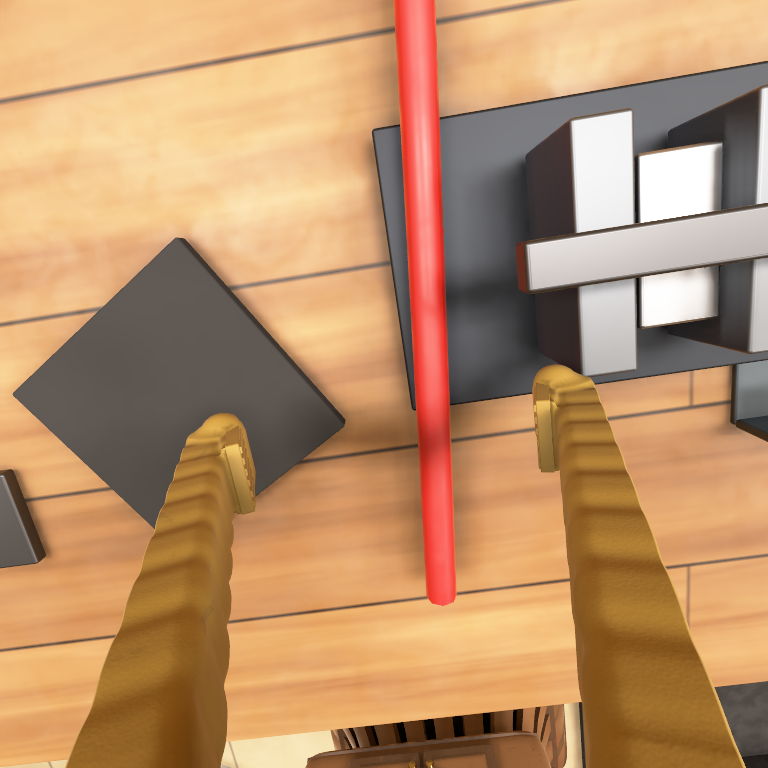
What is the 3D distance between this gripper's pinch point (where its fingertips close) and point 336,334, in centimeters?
8.4

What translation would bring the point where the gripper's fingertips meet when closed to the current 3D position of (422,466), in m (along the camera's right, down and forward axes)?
(0.020, 0.028, 0.044)

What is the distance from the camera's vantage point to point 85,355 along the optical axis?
28.2cm

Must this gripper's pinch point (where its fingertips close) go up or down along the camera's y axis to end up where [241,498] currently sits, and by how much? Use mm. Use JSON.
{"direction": "down", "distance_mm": 28}

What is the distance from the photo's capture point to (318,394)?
289 millimetres

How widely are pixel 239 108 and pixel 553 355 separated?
22.2cm

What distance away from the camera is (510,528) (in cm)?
32.3

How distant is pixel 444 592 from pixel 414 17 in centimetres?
31.5

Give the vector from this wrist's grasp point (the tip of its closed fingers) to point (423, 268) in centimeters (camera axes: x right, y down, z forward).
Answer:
(1.8, -8.3, 1.0)

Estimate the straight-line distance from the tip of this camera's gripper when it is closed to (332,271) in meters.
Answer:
0.107

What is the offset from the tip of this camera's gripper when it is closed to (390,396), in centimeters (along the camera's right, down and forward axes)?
(0.1, -1.3, 6.6)

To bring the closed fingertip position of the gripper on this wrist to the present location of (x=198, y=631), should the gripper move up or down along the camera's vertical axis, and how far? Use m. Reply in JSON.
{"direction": "down", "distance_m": 0.029}

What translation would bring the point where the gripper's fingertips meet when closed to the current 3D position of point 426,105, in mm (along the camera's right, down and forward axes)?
(18, -157, -9)

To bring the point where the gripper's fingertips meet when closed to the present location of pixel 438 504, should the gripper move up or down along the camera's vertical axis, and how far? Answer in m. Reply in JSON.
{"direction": "down", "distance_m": 0.051}

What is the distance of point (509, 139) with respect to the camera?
244 millimetres

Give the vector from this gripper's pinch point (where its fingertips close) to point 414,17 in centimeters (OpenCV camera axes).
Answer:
(1.1, -19.2, -1.9)

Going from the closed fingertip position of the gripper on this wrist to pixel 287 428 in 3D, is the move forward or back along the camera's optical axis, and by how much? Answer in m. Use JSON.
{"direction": "forward", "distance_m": 0.060}

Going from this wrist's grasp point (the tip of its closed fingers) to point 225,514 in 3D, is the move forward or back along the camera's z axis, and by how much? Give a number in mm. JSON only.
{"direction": "back", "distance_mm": 68}

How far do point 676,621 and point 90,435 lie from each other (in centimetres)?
32.3

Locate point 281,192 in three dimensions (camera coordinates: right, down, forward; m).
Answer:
(-0.060, -0.112, 0.268)
